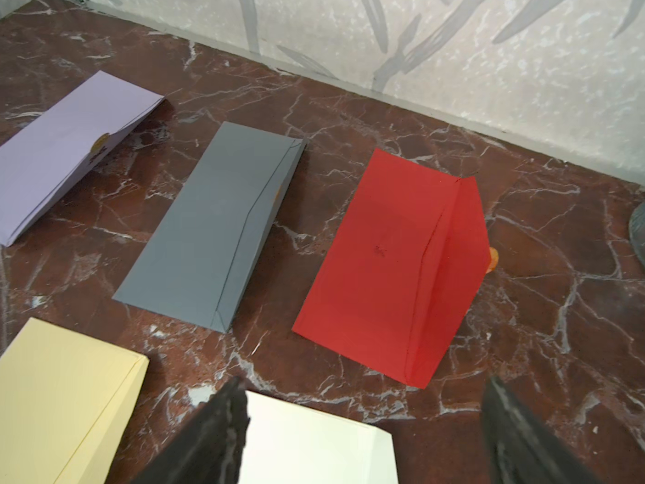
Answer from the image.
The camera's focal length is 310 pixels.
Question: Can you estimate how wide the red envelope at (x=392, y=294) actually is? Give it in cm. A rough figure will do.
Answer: 14

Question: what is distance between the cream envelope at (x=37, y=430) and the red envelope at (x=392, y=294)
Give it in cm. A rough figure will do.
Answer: 29

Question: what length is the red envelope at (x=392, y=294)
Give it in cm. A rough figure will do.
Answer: 22

